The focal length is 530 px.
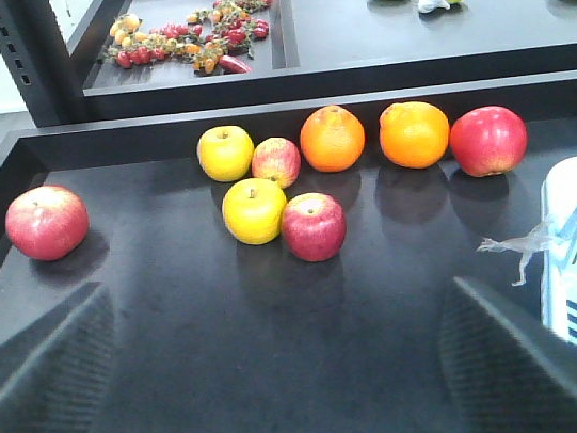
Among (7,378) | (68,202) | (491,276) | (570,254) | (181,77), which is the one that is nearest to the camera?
(7,378)

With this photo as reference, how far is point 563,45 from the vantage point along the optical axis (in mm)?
823

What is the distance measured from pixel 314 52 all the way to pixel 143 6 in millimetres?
520

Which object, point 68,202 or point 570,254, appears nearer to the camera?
point 570,254

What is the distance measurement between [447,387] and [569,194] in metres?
0.21

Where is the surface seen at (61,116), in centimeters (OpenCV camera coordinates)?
(-35.0, -15.4, 80.3)

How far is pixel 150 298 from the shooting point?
612 millimetres

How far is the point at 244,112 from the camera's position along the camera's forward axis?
0.77 m

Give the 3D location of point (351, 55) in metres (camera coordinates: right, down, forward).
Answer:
(0.121, -0.310, 1.004)

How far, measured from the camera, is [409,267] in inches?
24.20

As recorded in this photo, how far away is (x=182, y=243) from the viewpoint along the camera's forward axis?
67.4cm

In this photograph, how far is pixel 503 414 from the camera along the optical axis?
8.7 cm

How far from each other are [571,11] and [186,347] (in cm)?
98.6

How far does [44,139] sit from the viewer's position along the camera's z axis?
0.78 m

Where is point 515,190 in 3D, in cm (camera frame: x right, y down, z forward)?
(29.4, -3.5, 69.2)

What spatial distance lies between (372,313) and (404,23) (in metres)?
0.73

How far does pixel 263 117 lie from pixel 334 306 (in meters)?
0.32

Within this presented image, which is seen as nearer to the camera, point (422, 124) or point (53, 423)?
point (53, 423)

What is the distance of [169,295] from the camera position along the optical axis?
0.61 m

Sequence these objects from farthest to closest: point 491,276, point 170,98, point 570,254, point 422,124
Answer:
1. point 170,98
2. point 422,124
3. point 491,276
4. point 570,254

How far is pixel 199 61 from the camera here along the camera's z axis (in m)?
1.00

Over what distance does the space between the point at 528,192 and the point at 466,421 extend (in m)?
0.65

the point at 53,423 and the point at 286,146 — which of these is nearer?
the point at 53,423
